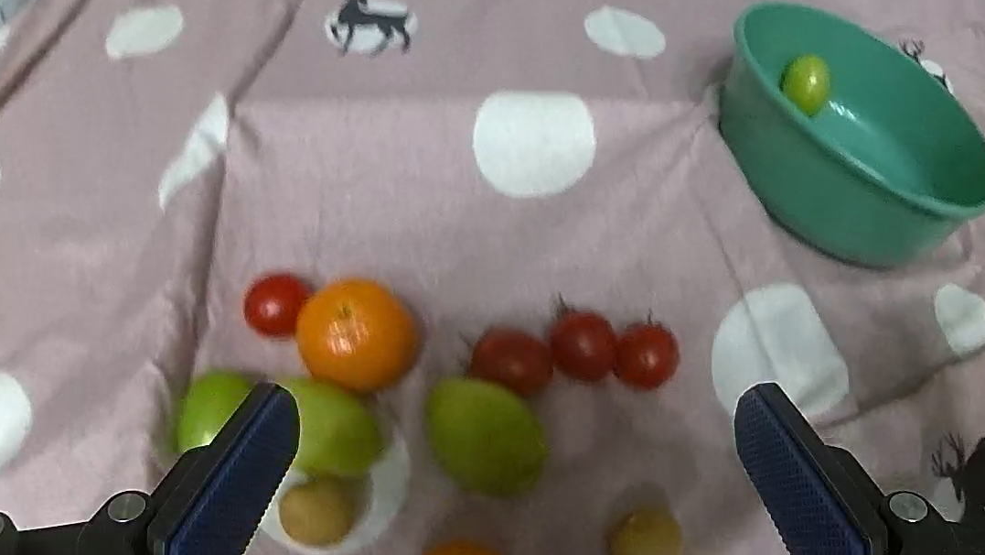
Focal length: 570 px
Not the length, the width: how wide is the green fruit at x=486, y=435? A rough figure will do. 44 millimeters
Estimate how far from the lens the small tan fruit at x=648, y=542 is. A rough figure will do. 169 millimeters
Estimate the camera's range to the red tomato at x=273, y=303. A rough figure will do. 210 millimeters
